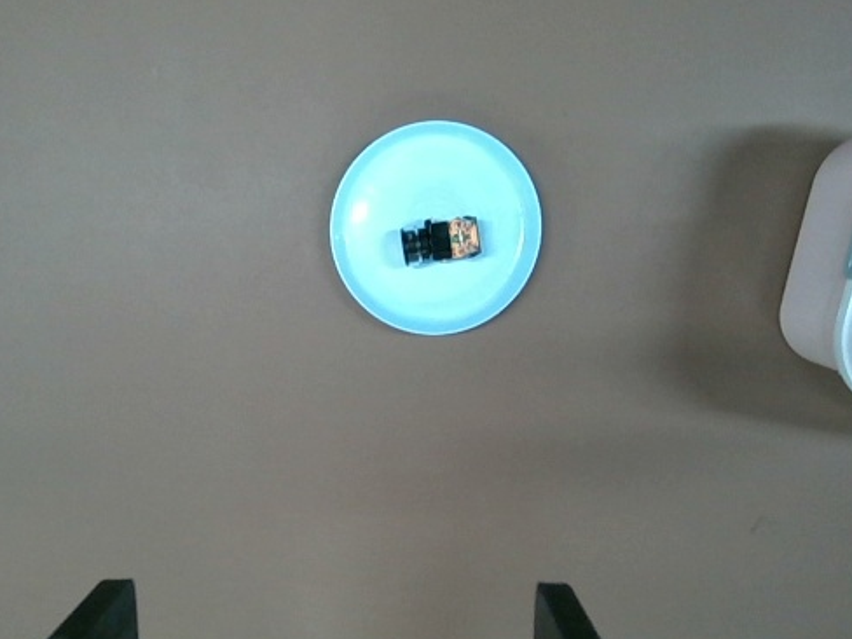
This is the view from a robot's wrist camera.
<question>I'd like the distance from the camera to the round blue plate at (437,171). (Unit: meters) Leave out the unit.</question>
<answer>0.597</answer>
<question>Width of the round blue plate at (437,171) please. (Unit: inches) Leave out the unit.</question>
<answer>7.3</answer>
